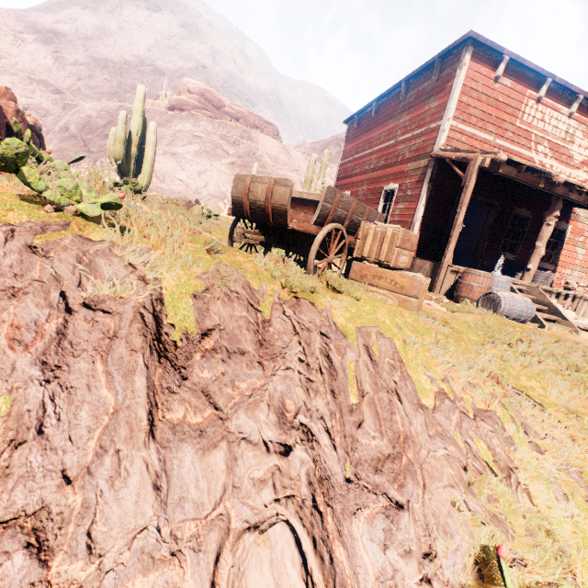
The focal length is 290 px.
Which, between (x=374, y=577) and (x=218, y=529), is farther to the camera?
(x=374, y=577)

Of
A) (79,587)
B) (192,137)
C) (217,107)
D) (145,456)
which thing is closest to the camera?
(79,587)

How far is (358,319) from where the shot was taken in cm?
299

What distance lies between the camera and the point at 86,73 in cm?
6166

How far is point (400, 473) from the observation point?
6.91 feet

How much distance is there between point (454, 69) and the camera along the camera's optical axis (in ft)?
28.4

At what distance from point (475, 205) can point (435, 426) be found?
20.1 meters

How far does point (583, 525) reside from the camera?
2.31m

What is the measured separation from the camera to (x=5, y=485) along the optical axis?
1085 mm

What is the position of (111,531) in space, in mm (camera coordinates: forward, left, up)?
(1197, 743, -967)

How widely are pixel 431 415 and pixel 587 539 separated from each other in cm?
133

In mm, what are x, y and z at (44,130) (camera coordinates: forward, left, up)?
(44969, 38153, 25084)

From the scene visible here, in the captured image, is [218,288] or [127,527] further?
[218,288]

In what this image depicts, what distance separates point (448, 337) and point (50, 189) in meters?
4.14

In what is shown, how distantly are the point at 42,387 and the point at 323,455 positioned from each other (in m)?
1.54

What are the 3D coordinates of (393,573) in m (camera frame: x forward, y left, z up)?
(1.72, -0.58, -1.64)

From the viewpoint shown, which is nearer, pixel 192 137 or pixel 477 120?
pixel 477 120

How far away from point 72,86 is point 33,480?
83895mm

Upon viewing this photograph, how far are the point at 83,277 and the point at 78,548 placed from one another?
3.94ft

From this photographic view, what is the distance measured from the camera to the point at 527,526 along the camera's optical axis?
7.23 feet

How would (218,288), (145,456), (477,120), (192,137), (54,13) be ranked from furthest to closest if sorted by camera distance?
(54,13), (192,137), (477,120), (218,288), (145,456)

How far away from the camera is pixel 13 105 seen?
7.43m

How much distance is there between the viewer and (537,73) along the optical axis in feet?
29.3
